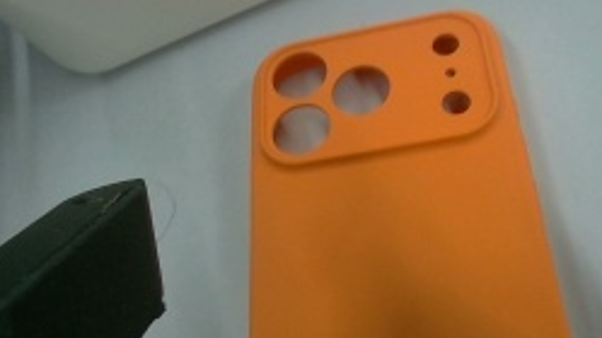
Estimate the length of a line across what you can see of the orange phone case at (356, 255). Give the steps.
True span ≈ 7.4 cm
Endpoints: (252, 255), (550, 255)
Apparent span = 550 - 252 = 298 px
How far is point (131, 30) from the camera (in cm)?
17.1
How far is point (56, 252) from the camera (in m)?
0.065
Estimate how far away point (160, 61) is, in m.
0.187
